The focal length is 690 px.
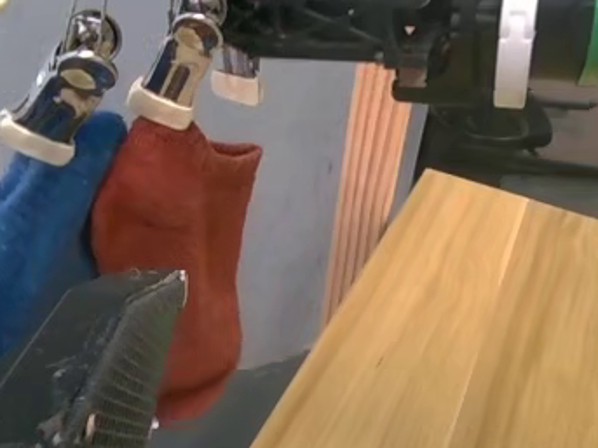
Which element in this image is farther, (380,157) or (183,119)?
(380,157)

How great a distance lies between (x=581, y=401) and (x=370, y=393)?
0.425ft

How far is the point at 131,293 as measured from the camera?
0.09m

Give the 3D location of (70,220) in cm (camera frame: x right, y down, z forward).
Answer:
(-6.7, -0.1, 21.2)

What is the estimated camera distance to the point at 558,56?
20.0 cm

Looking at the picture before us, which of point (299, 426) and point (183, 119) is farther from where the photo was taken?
point (299, 426)

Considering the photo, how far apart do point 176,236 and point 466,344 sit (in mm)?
244

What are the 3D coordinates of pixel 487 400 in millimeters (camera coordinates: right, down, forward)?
(110, 102, 385)

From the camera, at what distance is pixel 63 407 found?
0.215ft

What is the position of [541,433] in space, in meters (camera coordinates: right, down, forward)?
(0.137, 0.118, 0.368)

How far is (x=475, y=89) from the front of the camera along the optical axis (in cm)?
21.4

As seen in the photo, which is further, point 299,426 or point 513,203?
point 513,203

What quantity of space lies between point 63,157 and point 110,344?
0.408 ft

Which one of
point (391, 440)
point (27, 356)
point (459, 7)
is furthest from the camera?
point (391, 440)

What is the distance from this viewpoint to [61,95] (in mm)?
177

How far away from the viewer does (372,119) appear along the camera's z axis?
506 millimetres

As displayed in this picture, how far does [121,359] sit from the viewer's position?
0.251ft

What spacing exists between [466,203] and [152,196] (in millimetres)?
394

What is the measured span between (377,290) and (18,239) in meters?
0.29

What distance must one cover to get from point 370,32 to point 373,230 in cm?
34.8

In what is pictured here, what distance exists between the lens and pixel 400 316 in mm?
438

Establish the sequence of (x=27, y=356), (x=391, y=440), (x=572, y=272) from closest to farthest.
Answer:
(x=27, y=356)
(x=391, y=440)
(x=572, y=272)

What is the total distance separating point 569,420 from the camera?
37.7cm
